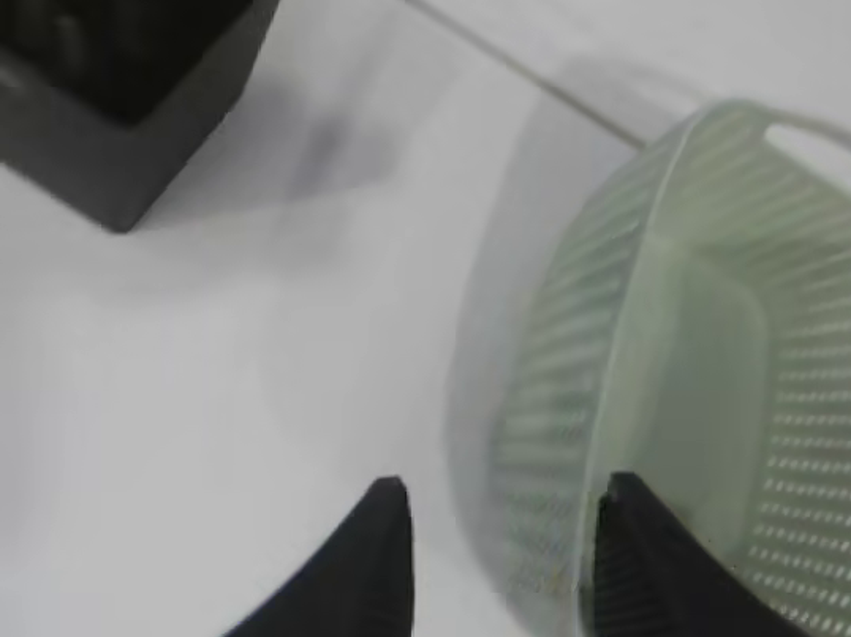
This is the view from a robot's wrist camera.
Operator: Distance of the black pen holder @ (x=106, y=163) from the gripper fingertips?
(A) 22.1 cm
(B) 13.5 cm
(C) 36.2 cm
Robot: B
